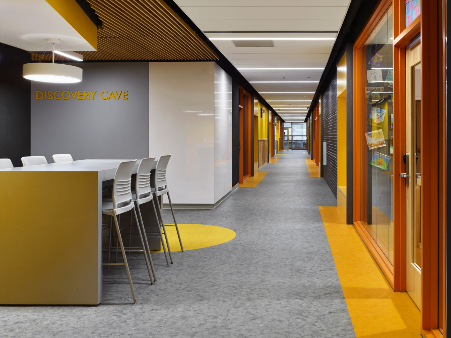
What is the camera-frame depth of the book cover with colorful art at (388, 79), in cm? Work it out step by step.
Edges: (389, 68), (388, 86)
True size across the view ≈ 16.7 cm
Size in pixels = sqrt((389 - 388)^2 + (86 - 68)^2) = 18 px
Focal length ≈ 400 px
Depth = focal length * true size / size in pixels = 400 * 16.7 / 18 = 371.1 cm
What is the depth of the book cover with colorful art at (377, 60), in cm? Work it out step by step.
Edges: (377, 52), (374, 67)
True size across the view ≈ 16.9 cm
Size in pixels = sqrt((377 - 374)^2 + (67 - 52)^2) = 15 px
Depth = focal length * true size / size in pixels = 400 * 16.9 / 15 = 450.7 cm
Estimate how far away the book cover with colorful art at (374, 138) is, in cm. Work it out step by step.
Edges: (366, 143), (384, 139)
True size across the view ≈ 19.7 cm
Size in pixels = sqrt((384 - 366)^2 + (143 - 139)^2) = 18 px
Depth = focal length * true size / size in pixels = 400 * 19.7 / 18 = 437.8 cm
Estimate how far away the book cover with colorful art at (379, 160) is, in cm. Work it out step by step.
Edges: (371, 157), (388, 163)
True size across the view ≈ 18.3 cm
Size in pixels = sqrt((388 - 371)^2 + (163 - 157)^2) = 18 px
Depth = focal length * true size / size in pixels = 400 * 18.3 / 18 = 406.7 cm
